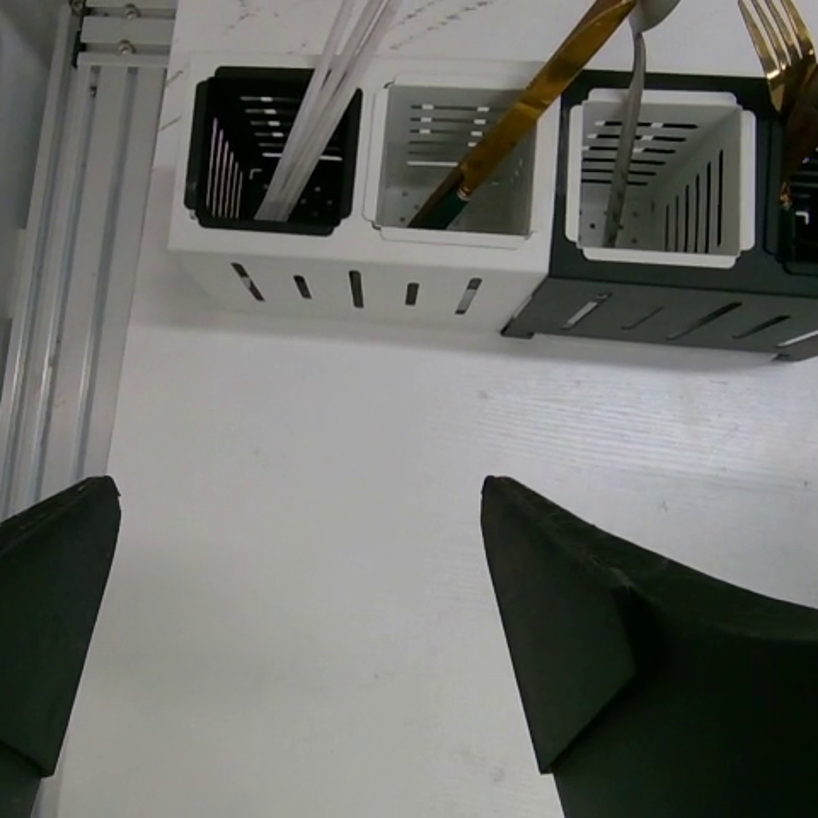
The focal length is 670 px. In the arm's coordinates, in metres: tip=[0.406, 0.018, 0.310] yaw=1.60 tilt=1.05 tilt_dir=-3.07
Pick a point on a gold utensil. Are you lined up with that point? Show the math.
Gold utensil: pixel (779, 33)
Where the gripper would land if it went straight down: (350, 512)
Error right in the picture ≈ 0.201 m
Error up in the picture ≈ 0.205 m
Picture right, in the arm's axes = (cos(yaw), sin(yaw)) = (cos(1.60), sin(1.60)) = (-0.029, 1.000)
Picture up, in the arm's axes = (-sin(yaw), cos(yaw)) = (-1.000, -0.029)
Move = error right * picture right + error up * picture up = 0.201 * (-0.029, 1.000) + 0.205 * (-1.000, -0.029) = (-0.211, 0.195) m
New position = tip + move = (0.406, 0.018) + (-0.211, 0.195) = (0.195, 0.213) m
Length of the move = sqrt((-0.211)^2 + 0.195^2) = 0.287 m
Lined up (within 0.02 m)? 0.287 >= 0.02, so no
